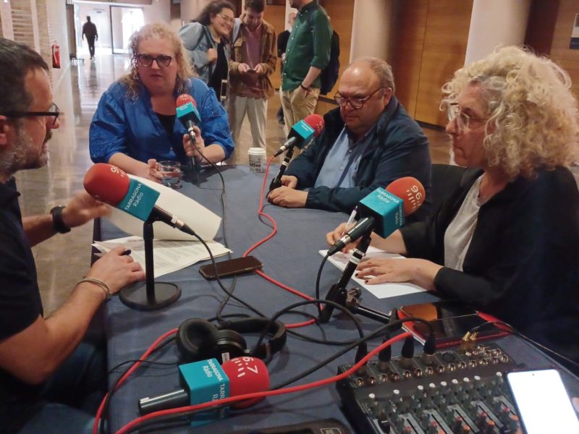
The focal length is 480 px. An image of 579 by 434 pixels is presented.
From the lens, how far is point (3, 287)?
33.4 inches

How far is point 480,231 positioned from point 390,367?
0.61 meters

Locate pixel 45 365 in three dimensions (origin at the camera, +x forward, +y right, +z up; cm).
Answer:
(93, -48, -29)

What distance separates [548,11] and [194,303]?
624 cm

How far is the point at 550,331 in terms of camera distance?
4.12 feet

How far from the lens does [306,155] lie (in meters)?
2.37

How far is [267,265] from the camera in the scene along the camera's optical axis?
1.41 metres

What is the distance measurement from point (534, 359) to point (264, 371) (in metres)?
0.55

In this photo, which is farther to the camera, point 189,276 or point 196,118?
point 196,118

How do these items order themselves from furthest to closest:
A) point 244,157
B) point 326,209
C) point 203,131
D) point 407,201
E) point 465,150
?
point 244,157 > point 203,131 > point 326,209 > point 465,150 > point 407,201

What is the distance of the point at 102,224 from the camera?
1.67m

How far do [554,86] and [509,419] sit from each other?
94 cm

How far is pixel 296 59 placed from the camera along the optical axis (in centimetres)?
440

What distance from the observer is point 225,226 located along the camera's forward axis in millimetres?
1690

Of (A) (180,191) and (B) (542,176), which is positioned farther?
(A) (180,191)

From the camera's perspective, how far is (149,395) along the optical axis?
0.85 m

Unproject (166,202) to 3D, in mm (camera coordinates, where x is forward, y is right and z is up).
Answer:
(1490, -383, 46)

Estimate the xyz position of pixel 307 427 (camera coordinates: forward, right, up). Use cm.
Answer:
(76, 3, -34)

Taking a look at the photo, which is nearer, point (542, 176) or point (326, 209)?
point (542, 176)

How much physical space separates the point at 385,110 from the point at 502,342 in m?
1.28

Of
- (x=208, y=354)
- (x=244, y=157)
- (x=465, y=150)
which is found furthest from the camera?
(x=244, y=157)

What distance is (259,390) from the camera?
2.74 feet

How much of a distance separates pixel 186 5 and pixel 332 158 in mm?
11507
